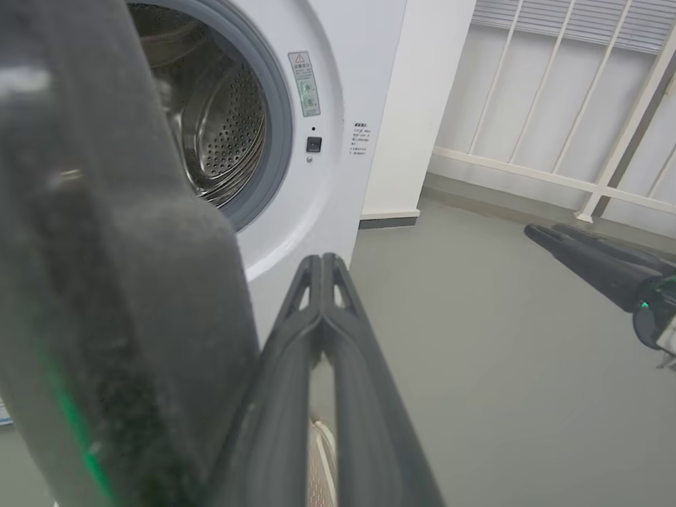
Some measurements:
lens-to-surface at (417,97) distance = 1.166m
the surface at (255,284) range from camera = 0.569m
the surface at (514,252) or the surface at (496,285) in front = the surface at (496,285)
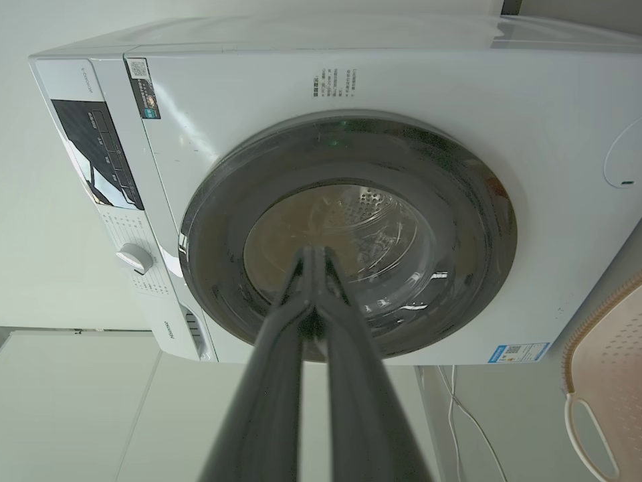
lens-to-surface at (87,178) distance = 0.441m
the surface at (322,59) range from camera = 0.347m
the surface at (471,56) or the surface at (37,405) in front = the surface at (471,56)
